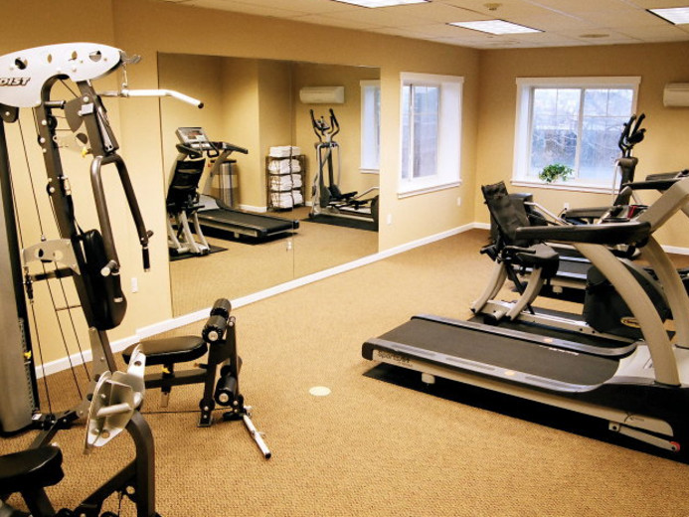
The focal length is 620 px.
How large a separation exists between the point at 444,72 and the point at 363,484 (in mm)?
6077

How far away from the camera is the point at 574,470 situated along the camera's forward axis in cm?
305

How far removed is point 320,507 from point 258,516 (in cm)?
28

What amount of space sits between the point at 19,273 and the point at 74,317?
3.20ft

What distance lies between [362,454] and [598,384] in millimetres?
1386

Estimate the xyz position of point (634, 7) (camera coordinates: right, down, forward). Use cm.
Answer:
(223, -192, 477)

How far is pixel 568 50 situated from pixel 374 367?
18.5 ft

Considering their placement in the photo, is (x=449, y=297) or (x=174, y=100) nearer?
(x=174, y=100)

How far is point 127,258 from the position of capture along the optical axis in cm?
449

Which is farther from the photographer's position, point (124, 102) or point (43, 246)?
point (124, 102)

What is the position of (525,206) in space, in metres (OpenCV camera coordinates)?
(1.80, -0.52, 6.18)

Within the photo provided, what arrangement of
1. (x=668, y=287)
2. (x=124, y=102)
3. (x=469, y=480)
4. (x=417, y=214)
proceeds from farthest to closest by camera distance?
(x=417, y=214) > (x=124, y=102) > (x=668, y=287) > (x=469, y=480)

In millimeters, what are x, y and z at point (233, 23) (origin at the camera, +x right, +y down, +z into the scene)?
(-908, -1917, 5059)

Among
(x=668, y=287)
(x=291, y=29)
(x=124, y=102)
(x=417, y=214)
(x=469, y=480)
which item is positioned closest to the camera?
(x=469, y=480)

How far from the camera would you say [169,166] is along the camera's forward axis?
15.5 ft

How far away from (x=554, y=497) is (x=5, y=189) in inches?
122

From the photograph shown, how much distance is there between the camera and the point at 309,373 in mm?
4136

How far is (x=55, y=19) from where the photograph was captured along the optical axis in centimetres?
384

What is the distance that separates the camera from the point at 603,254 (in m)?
3.32

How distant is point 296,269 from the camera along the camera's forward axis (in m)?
6.24

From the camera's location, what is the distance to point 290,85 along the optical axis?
5.78 metres

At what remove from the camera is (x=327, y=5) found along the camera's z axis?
185 inches

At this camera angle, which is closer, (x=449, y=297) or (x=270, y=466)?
(x=270, y=466)
